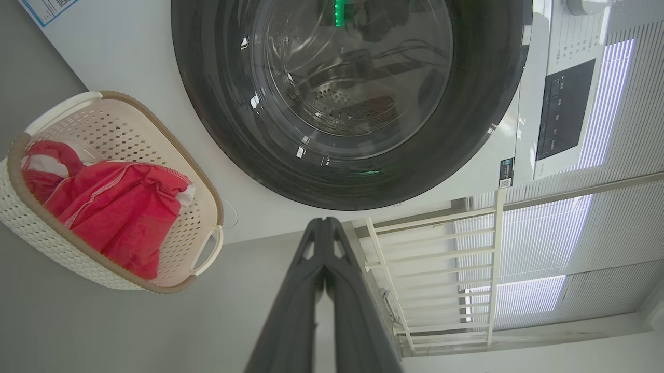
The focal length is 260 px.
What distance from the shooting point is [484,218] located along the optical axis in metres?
1.609

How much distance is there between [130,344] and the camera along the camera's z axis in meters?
0.406

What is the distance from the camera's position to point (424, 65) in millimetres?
387

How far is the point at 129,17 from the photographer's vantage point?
1.193ft

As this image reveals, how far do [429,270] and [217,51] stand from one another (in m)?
1.931

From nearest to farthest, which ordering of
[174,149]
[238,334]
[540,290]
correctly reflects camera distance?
[174,149] < [238,334] < [540,290]

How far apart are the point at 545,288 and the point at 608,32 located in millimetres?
2412

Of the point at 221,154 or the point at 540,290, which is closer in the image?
the point at 221,154

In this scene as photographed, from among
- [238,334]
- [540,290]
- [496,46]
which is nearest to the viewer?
[496,46]

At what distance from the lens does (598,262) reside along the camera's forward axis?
1.786 m

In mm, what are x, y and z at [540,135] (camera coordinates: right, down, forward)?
(354, -76, 421)

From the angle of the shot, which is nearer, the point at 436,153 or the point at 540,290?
the point at 436,153

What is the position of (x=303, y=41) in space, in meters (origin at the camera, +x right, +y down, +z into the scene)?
(-0.048, -0.227, 0.408)

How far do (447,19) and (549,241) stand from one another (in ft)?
6.732

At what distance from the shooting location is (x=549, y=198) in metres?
1.547

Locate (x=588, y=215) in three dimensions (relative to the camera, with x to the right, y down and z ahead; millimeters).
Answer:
(1661, 229, 1576)

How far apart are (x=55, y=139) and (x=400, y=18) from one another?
1.736ft

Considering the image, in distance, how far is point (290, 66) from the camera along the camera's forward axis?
427 millimetres

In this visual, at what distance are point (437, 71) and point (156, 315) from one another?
0.653m

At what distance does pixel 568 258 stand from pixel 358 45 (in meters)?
2.337

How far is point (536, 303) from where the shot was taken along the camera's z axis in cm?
211.9

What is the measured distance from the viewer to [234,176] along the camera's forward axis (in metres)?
0.516
